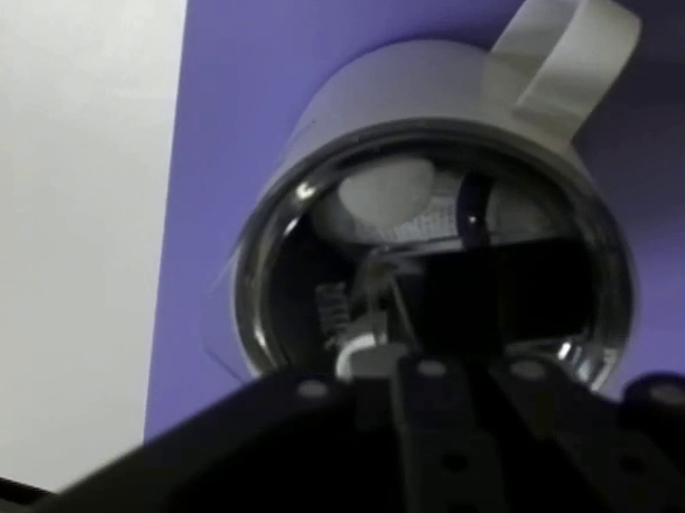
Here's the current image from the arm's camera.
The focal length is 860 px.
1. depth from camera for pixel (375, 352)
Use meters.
0.178
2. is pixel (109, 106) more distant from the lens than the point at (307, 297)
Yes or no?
yes
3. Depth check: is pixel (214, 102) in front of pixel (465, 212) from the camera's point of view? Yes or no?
no
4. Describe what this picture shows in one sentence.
A pale mug-like container with a shiny, reflective round top sits on a purple surface beside a white area, with dark gripper parts along the bottom edge.
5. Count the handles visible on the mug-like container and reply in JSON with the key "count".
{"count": 1}
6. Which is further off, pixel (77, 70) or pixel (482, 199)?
pixel (77, 70)
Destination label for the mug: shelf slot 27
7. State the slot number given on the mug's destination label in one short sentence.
The mug should go in slot 27.
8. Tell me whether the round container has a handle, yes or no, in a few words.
Yes, it has one.
